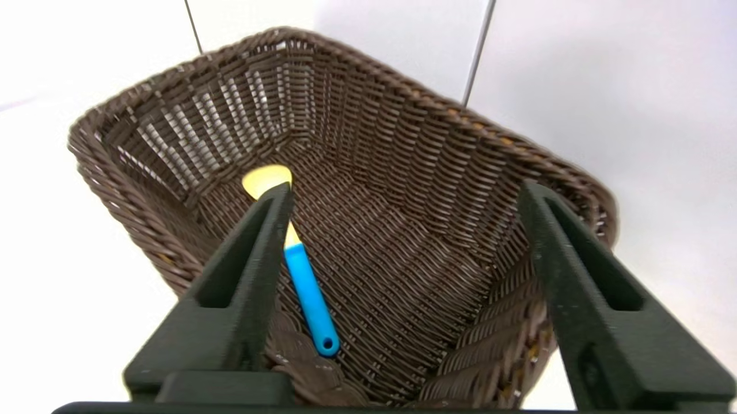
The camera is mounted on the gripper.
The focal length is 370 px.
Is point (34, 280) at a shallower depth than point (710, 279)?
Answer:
No.
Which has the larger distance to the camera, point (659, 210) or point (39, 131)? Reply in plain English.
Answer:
point (39, 131)
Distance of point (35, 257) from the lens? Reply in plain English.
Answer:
About 28.2 centimetres.
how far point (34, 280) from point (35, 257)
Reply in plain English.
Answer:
Looks like 2.2 centimetres.
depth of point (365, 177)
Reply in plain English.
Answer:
32.3 centimetres, roughly.
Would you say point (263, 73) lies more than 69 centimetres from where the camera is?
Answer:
No.
